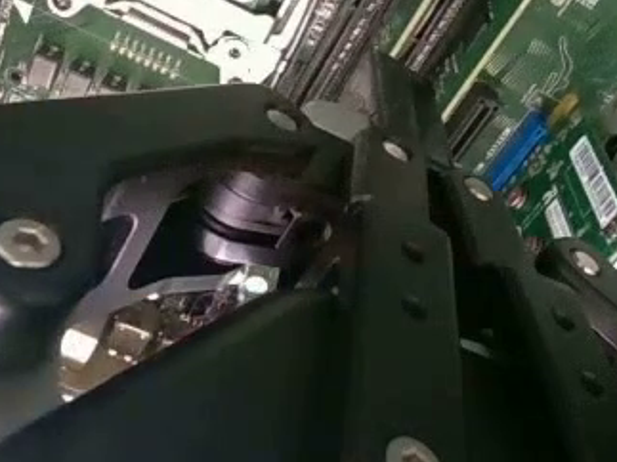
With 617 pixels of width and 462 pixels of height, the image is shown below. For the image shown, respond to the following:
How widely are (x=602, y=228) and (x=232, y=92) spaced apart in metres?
0.102

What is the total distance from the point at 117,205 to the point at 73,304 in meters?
0.023

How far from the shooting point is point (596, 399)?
86 mm

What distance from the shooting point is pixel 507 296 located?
102mm

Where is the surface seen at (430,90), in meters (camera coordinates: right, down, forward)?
(0.026, -0.030, 0.157)

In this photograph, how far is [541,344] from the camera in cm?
9.2

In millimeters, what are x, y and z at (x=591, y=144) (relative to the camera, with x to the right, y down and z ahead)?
(75, -23, 196)

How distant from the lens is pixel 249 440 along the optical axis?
0.235ft

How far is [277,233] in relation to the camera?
117 millimetres

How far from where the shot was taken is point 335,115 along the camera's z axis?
140mm

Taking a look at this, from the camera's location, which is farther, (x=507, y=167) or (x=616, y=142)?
(x=507, y=167)

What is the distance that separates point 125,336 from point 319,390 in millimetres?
213

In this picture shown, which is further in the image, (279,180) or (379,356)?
(279,180)

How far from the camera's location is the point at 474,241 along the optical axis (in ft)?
0.386

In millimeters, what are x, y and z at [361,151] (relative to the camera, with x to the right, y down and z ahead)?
(9, -13, 127)

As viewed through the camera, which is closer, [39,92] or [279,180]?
[279,180]

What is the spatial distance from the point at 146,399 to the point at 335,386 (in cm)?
1.8

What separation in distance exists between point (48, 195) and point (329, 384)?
3.6 cm

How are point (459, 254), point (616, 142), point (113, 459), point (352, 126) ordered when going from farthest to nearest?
point (616, 142) → point (352, 126) → point (459, 254) → point (113, 459)

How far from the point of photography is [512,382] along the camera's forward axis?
94mm

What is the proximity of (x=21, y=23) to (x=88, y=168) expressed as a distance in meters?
0.158

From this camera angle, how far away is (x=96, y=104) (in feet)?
0.327

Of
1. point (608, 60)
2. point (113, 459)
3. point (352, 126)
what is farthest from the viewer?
point (608, 60)
